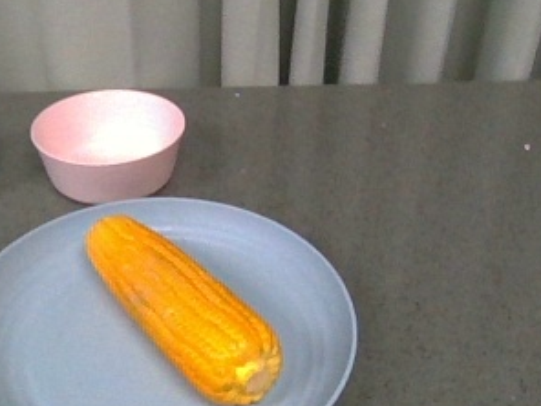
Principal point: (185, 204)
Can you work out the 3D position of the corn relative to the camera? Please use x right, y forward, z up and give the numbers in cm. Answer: [-0.1, 38.7, -5.5]
